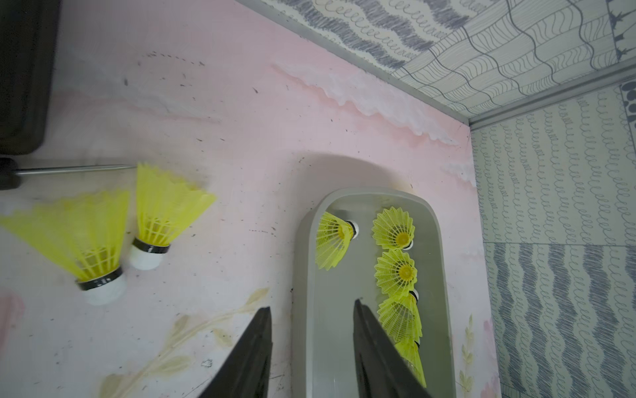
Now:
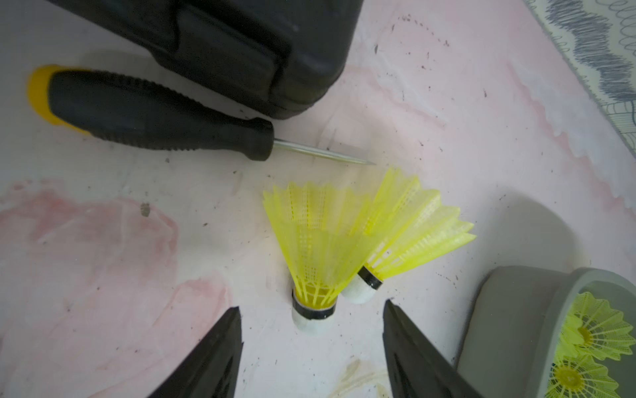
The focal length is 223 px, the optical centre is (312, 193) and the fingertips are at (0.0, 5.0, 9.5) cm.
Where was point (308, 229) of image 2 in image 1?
[73, 228]
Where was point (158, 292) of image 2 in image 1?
out of view
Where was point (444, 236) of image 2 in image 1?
[188, 203]
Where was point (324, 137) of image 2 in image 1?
[90, 156]
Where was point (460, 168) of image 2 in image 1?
[248, 148]
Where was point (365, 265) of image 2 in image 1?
[138, 238]
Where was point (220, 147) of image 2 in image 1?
out of view
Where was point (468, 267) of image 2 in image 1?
[283, 218]
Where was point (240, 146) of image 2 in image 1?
out of view
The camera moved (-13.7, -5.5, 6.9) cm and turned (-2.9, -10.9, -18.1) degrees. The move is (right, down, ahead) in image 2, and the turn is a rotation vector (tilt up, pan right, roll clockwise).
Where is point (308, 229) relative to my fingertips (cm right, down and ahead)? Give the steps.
Same point in image 1: (73, 228)
Lens distortion: small
Without the rotation = (73, 228) rotated by (2.9, 10.9, 18.1) degrees = (151, 154)
Disparity in x = 151 - 308 = -157 px
Pixels from centre = 151 - 312 = -161 px
Depth = (focal length · move right - pixels from centre · move ahead) / disparity = (223 · (-13.7) - (-161) · 6.9) / (-157) = (-3055.1 - (-1110.9)) / (-157) = -1944.2 / (-157) = 12.4 cm
Right of the camera = (x - centre x) · depth / focal length = (308 - 312) · 12.4 / 223 = -0.2 cm
Down from the camera = (y - centre y) · depth / focal length = (229 - 193) · 12.4 / 223 = 2.0 cm
Offset = (right, down, depth) - fingertips = (-0.2, 2.0, 12.4) - (0.0, 5.0, 9.5) = (-0.2, -3.0, 2.9) cm
Between the fingers? no
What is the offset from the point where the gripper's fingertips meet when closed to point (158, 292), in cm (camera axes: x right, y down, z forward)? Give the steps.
Same point in image 1: out of view, so can't triangulate
Depth by eye ≈ 11.2 cm
Right of the camera ≈ -7.8 cm
Down from the camera ≈ 4.6 cm
Offset = (right, down, depth) - fingertips = (-7.8, 4.6, 11.2) - (0.0, 5.0, 9.5) = (-7.8, -0.4, 1.7) cm
Between the fingers? no
